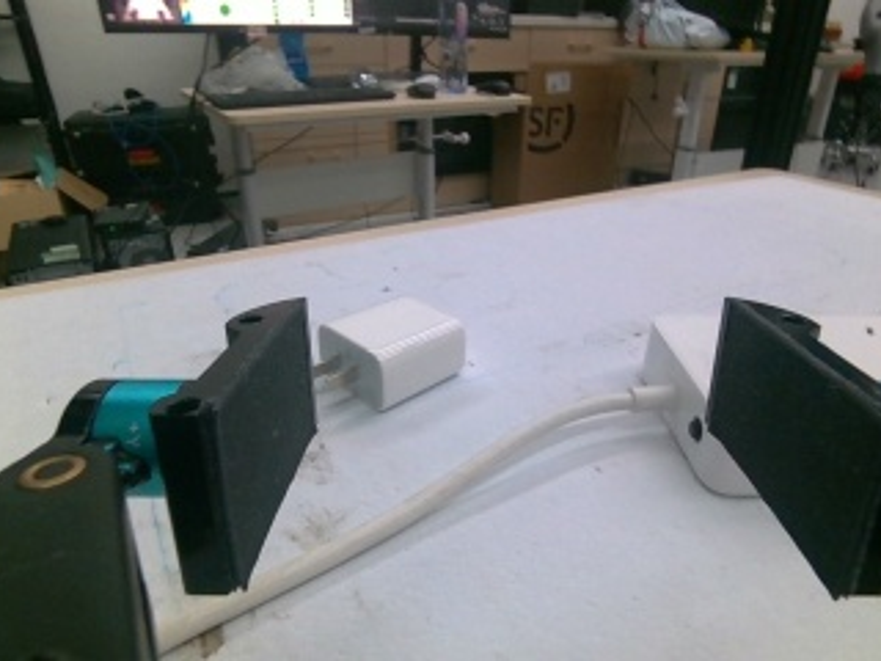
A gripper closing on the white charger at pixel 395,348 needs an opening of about 0.06 meters.
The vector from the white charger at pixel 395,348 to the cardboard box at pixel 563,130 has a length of 2.60 meters.
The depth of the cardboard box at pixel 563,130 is 2.64 meters.
